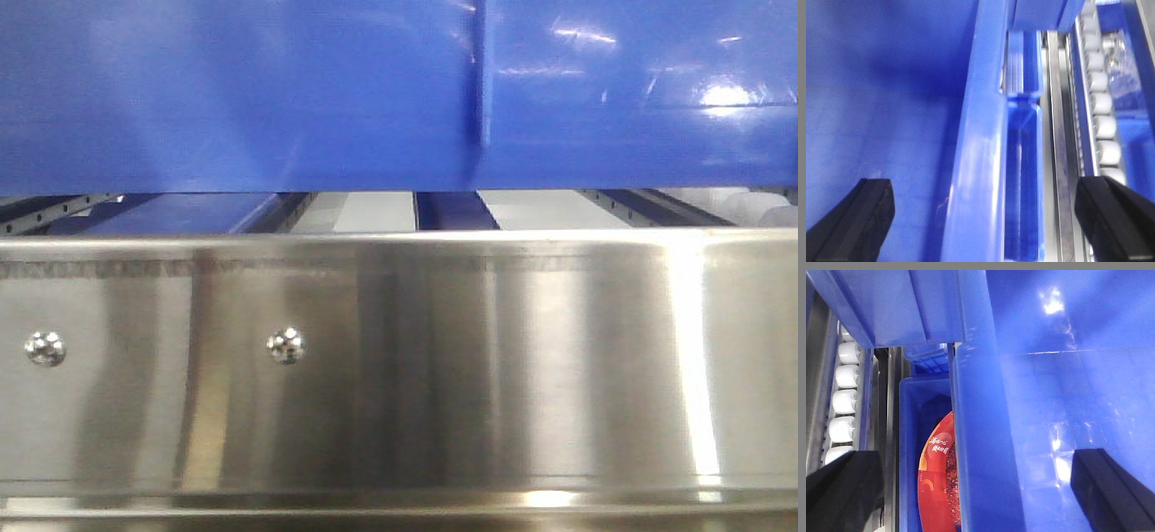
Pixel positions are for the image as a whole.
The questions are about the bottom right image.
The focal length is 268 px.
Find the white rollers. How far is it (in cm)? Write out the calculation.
Position in the image: (847, 379)
Endpoints: (847, 365), (847, 388)
Size in pixels = 388 - 365 = 23 px
True size ≈ 3.1 cm
Depth = focal length × true size / size in pixels = 268 × 3.1 / 23 = 36.1 cm
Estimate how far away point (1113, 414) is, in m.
0.305
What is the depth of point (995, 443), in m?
0.122
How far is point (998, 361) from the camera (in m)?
0.139
